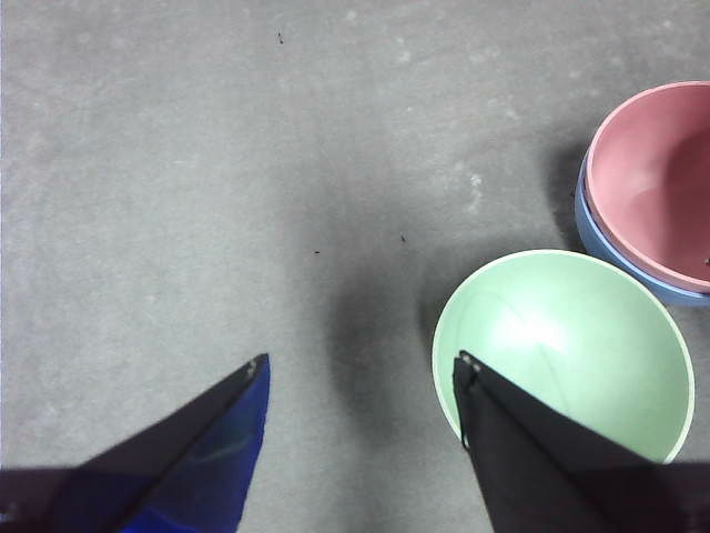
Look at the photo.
Prompt: For this image, determine the depth of the blue bowl located at [597, 244].
a. 0.202 meters b. 0.350 meters c. 0.117 meters
Response: b. 0.350 meters

Prompt: Looking at the gripper, is the blue bowl located at [597, 244] off to its left or its right?
a. right b. left
Response: a. right

Prompt: How far are you from the green bowl located at [566, 324]? Measure from the fingertips.
a. 0.270 meters b. 0.400 meters c. 0.591 meters d. 0.876 meters
Response: a. 0.270 meters

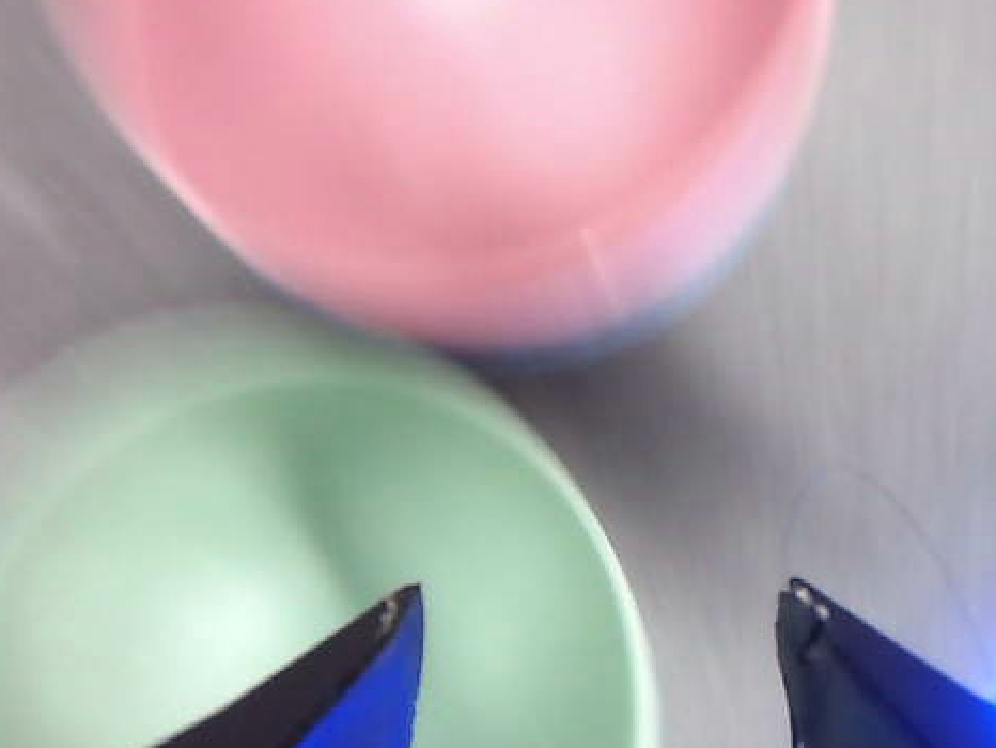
Prompt: For this image, determine the depth of the green bowl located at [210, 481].
a. 0.114 meters b. 0.080 meters c. 0.235 meters d. 0.164 meters
Response: c. 0.235 meters

Prompt: Looking at the gripper, is the green bowl off to its left or its right?
a. left b. right
Response: a. left

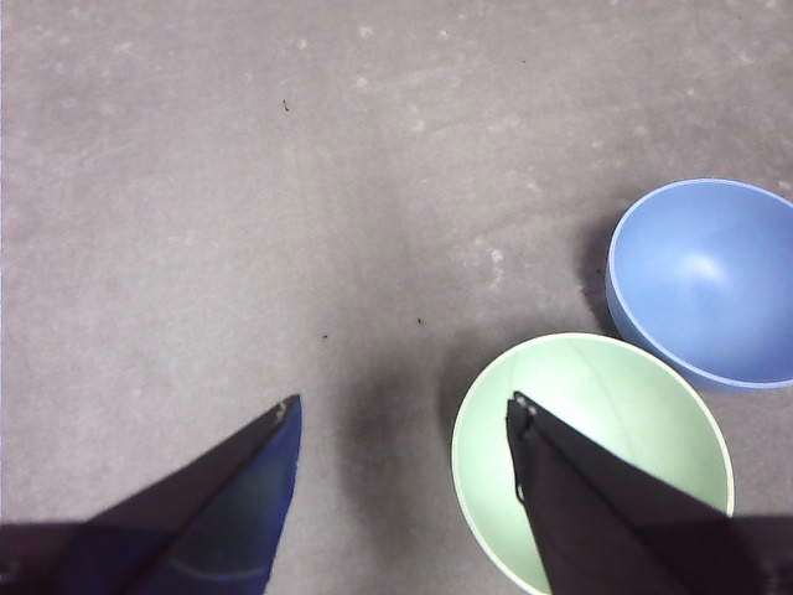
Prompt: For this image, determine the depth of the green bowl located at [599, 383].
a. 0.175 meters b. 0.360 meters
Response: b. 0.360 meters

Prompt: Looking at the gripper, is the blue bowl located at [700, 253] off to its left or its right?
a. left b. right
Response: b. right

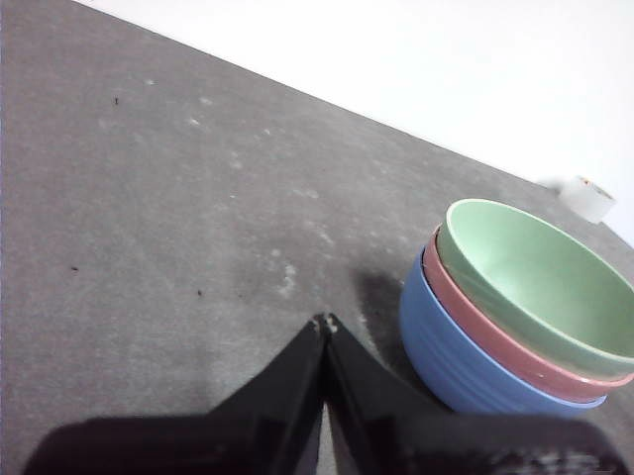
Prompt: For this image, determine the depth of the blue bowl located at [468, 380].
a. 0.149 meters b. 0.264 meters
Response: b. 0.264 meters

Prompt: Looking at the gripper, is the red bowl located at [551, 378] off to its left or its right?
a. left b. right
Response: b. right

